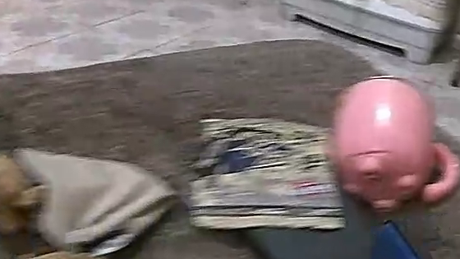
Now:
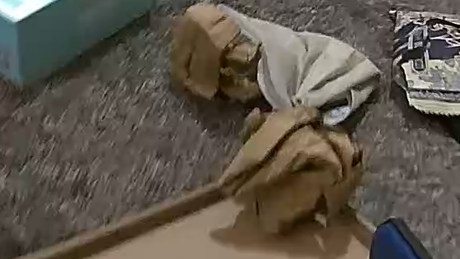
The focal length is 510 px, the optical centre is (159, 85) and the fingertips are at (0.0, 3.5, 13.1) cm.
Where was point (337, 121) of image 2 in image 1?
[111, 250]
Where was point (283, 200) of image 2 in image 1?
out of view
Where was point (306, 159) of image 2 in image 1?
out of view
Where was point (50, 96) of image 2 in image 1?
out of view
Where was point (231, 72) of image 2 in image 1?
[24, 212]
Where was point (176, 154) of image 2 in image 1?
out of view
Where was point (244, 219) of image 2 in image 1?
out of view
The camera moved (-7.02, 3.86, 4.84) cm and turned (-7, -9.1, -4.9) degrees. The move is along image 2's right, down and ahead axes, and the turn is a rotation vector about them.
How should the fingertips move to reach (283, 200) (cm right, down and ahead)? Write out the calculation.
Match in image 1: out of view, so can't triangulate
Depth: about 18.2 cm
Right of the camera: about 4.6 cm
Down from the camera: about 4.3 cm
Offset = (right, down, depth) - fingertips = (4.6, 4.3, 18.2) - (0.0, 3.5, 13.1) = (4.6, 0.8, 5.1) cm
Between the fingers? no
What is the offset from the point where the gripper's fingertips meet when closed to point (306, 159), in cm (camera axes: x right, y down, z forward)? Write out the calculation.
Match in image 1: out of view, so can't triangulate
Depth: about 17.2 cm
Right of the camera: about 5.1 cm
Down from the camera: about 2.6 cm
Offset = (right, down, depth) - fingertips = (5.1, 2.6, 17.2) - (0.0, 3.5, 13.1) = (5.1, -0.9, 4.1) cm
Between the fingers? no
